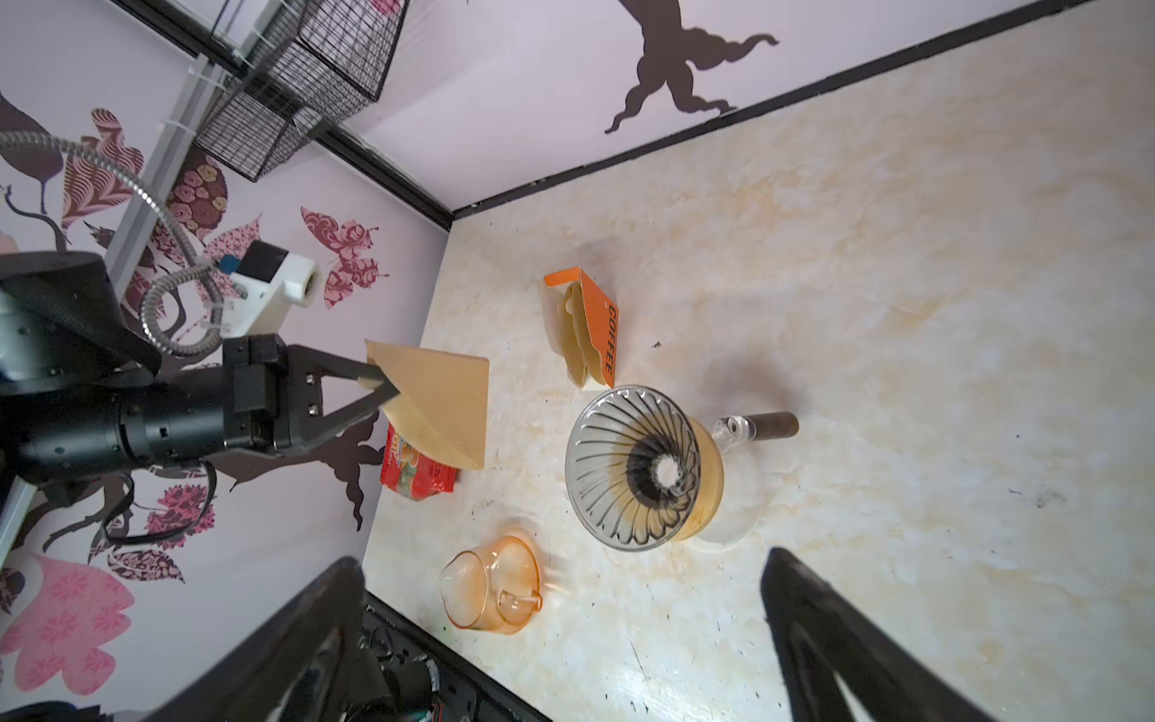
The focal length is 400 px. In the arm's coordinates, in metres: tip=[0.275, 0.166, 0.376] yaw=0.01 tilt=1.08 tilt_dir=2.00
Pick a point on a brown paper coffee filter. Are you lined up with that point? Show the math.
Brown paper coffee filter: at (439, 412)
Spot straight below the gripper: (806, 563)
Offset right in the picture: about -0.186 m
Offset up in the picture: about 0.099 m
Picture right, in the arm's axes = (cos(yaw), sin(yaw)) = (cos(0.01), sin(0.01)) = (1.000, 0.010)
Picture up, in the arm's axes = (-sin(yaw), cos(yaw)) = (-0.010, 1.000)
Move = offset right * picture right + offset up * picture up = -0.186 * (1.000, 0.010) + 0.099 * (-0.010, 1.000) = (-0.187, 0.097) m
Goal = tip + move = (0.275, 0.166) + (-0.187, 0.097) = (0.088, 0.263) m
Length of the move = sqrt((-0.187)^2 + 0.097^2) = 0.211 m
Lined up (within 0.02 m)? 0.211 >= 0.02, so no
